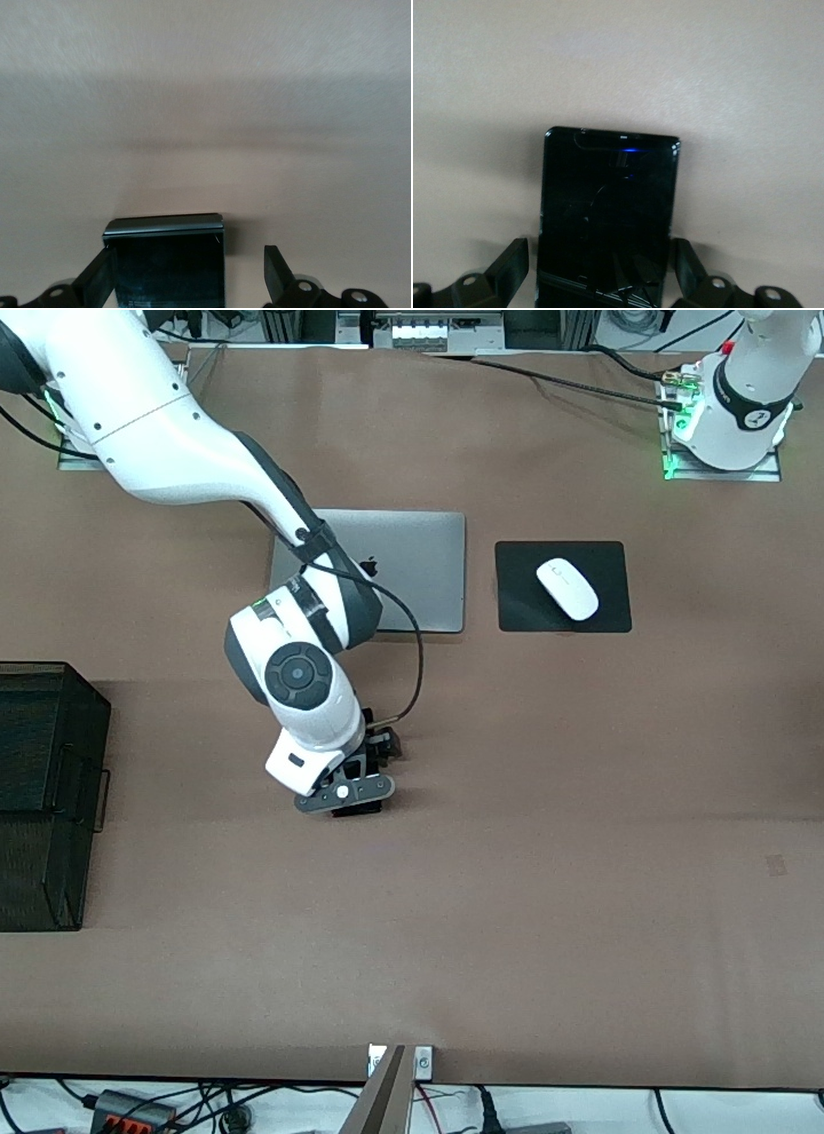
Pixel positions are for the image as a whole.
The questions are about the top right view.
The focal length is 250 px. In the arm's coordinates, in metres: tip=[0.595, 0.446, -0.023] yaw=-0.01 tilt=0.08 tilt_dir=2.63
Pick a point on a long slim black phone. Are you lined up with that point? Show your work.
Long slim black phone: pixel (609, 212)
Going straight down, the gripper lands at: (603, 245)
Error right in the image ≈ 0.008 m
Error up in the image ≈ 0.032 m
Image right, in the arm's axes = (cos(yaw), sin(yaw)) = (cos(-0.01), sin(-0.01)) = (1.000, -0.010)
Image up, in the arm's axes = (-sin(yaw), cos(yaw)) = (0.010, 1.000)
Move = error right × image right + error up × image up = 0.008 × (1.000, -0.010) + 0.032 × (0.010, 1.000) = (0.008, 0.032) m
Target = tip + move = (0.595, 0.446) + (0.008, 0.032) = (0.603, 0.478) m
Distance to move = √(0.008² + 0.032²) = 0.033 m
Lined up (within 0.02 m)? 0.033 ≥ 0.02, so no
